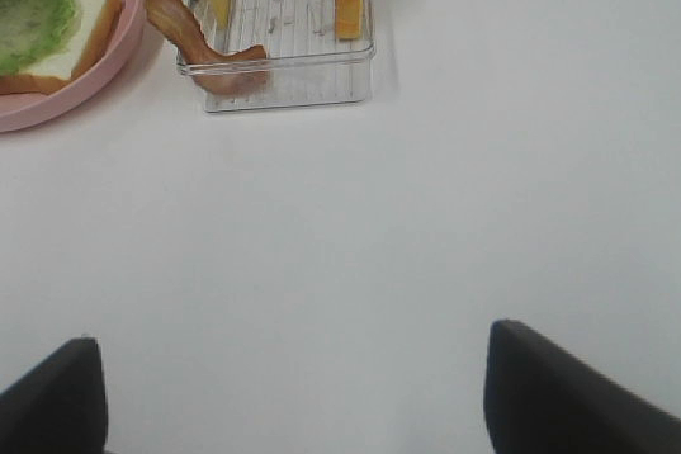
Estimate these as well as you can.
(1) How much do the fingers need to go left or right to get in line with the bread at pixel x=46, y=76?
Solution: 16.7cm to the left
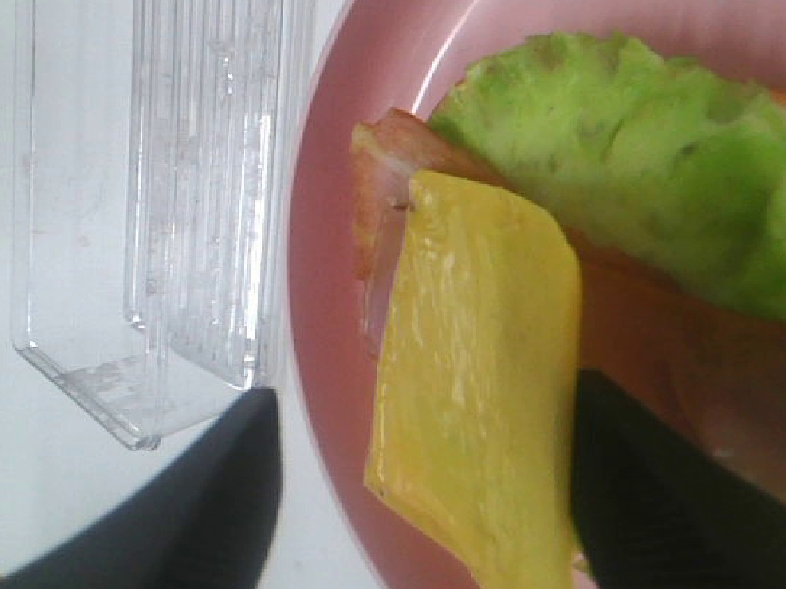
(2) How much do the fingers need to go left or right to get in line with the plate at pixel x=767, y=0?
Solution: 7.2cm to the right
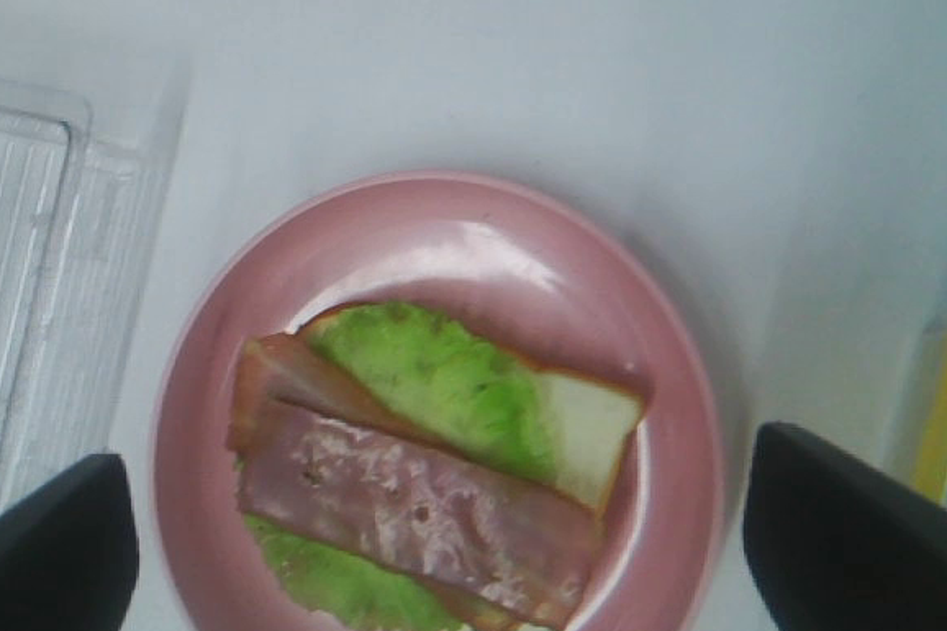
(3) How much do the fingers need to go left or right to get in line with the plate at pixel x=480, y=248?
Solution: 2.5cm to the right
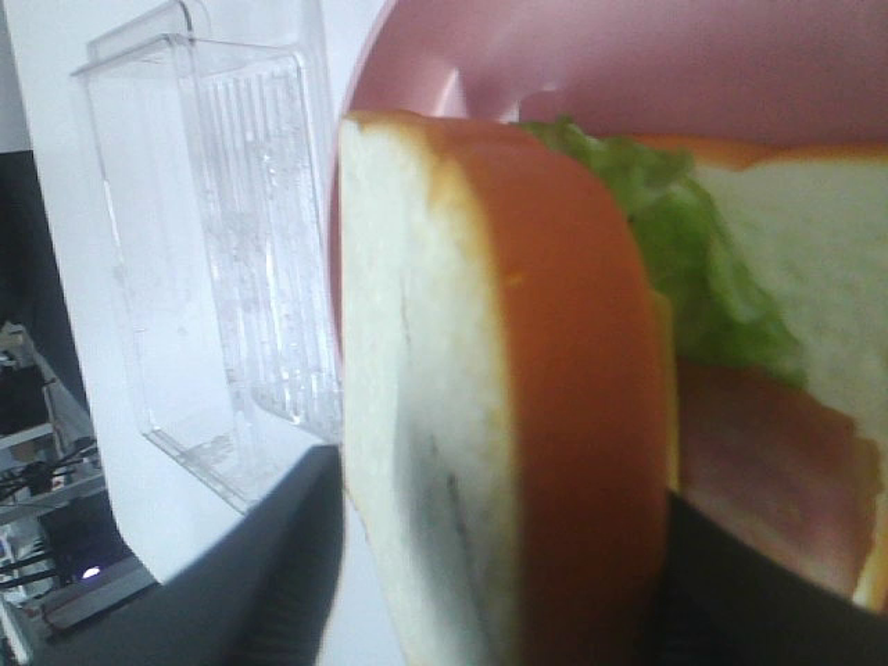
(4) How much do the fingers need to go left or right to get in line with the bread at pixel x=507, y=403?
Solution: 0.6cm to the right
